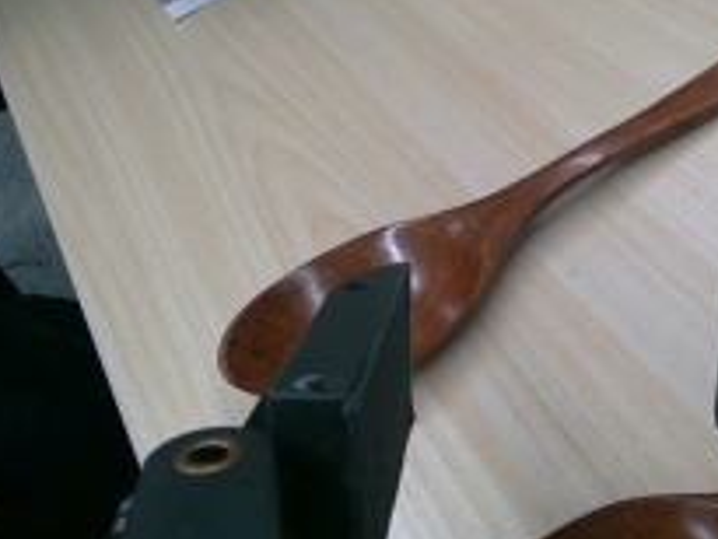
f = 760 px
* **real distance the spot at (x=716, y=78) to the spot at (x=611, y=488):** 0.11 m.
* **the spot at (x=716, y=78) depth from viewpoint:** 0.19 m.
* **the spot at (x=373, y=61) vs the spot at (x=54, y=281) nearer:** The spot at (x=373, y=61).
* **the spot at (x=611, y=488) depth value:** 0.15 m.
